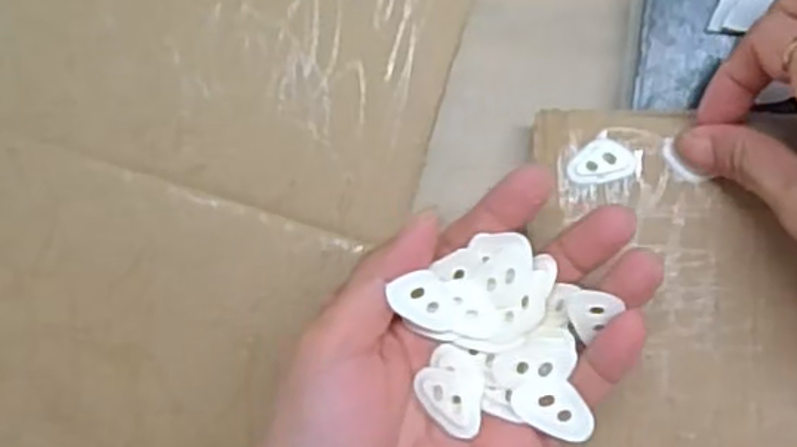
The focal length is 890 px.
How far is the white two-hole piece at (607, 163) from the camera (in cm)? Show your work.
Opposite edges: (565, 168), (641, 154)
Physical size ≈ 2.9 cm
Size in the image = √((641 − 565)² + (168 − 154)²) = 77 px
Distance = focal length × physical size / size in the image = 890 × 2.9 / 77 = 33.5 cm
